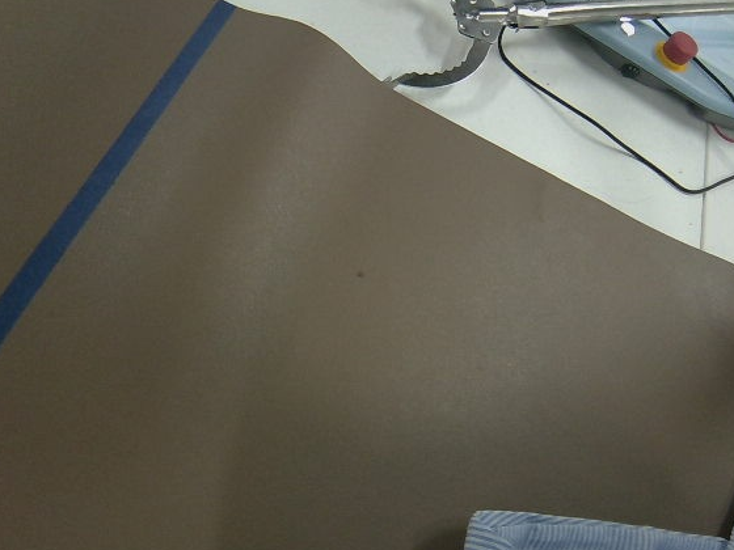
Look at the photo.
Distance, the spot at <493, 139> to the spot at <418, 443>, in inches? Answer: Approximately 12.5 inches.
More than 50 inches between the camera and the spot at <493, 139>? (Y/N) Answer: N.
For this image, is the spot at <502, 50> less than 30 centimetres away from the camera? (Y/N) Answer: N.
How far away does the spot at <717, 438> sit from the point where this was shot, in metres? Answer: Approximately 0.316 metres.
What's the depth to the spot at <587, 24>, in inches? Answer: Approximately 22.3 inches.
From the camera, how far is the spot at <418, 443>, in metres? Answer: Approximately 0.262 metres.
